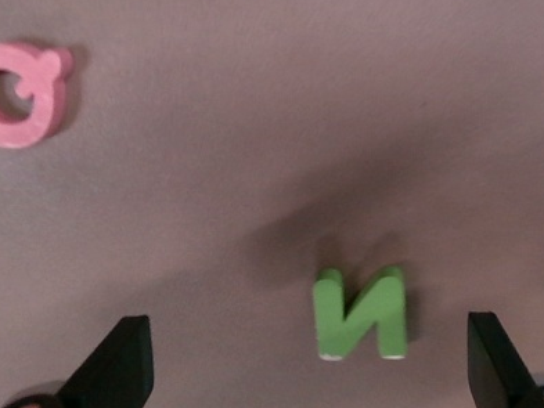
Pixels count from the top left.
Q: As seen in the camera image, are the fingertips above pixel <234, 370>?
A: Yes.
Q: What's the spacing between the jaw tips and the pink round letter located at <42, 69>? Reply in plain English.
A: Straight-line range from the fingertips to the pink round letter located at <42, 69>: 112 millimetres.
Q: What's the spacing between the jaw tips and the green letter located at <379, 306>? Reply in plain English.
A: Straight-line range from the fingertips to the green letter located at <379, 306>: 24 millimetres.
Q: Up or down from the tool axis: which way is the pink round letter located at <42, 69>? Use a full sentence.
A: In the end effector's frame, the vertical direction toward the pink round letter located at <42, 69> is up.
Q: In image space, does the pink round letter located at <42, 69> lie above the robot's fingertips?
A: Yes.
